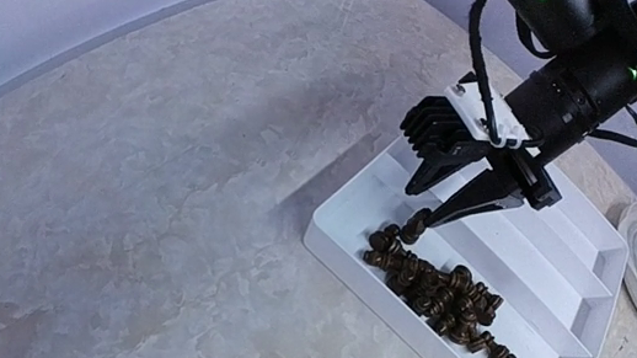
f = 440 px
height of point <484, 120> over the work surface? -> It's 15.7 centimeters up.
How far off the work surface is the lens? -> The camera is at 28.9 centimeters.
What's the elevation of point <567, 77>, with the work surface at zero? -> Its height is 17.6 centimeters.
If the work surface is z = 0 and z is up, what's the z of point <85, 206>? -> Its height is 0.0 centimeters.
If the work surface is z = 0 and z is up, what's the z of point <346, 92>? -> It's 0.0 centimeters up.
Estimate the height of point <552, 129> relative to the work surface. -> It's 14.8 centimeters up.
